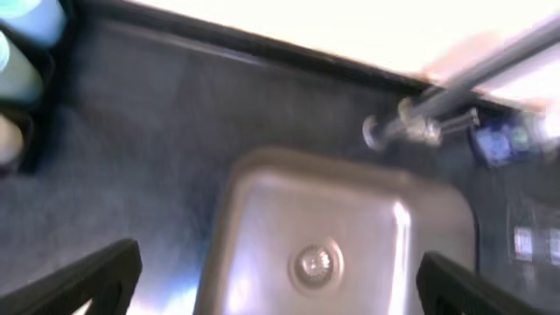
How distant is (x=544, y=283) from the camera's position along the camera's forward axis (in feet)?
1.57

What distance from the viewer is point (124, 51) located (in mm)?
416

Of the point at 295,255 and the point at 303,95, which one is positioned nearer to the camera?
the point at 295,255

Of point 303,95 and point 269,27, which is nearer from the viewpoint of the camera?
point 269,27

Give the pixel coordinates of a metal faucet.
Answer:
(420, 123)

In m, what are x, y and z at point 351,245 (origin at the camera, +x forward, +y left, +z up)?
(0.432, -0.110, -0.128)

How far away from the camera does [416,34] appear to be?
0.39 metres

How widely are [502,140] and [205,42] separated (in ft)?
1.64

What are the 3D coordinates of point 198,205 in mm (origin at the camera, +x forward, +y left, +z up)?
(397, 112, -62)

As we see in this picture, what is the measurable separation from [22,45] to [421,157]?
594 mm

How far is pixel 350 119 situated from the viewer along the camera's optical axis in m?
0.47

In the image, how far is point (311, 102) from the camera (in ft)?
1.51

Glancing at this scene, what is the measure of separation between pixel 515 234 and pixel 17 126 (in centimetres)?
75.6

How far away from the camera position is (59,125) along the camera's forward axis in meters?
0.38

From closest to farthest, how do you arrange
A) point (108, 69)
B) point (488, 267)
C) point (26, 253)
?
1. point (26, 253)
2. point (108, 69)
3. point (488, 267)

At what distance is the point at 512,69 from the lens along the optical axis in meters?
0.26

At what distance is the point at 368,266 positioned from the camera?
0.43 m

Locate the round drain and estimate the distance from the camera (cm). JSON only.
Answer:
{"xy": [315, 263], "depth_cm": 41.6}

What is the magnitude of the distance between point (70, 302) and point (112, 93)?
0.41m
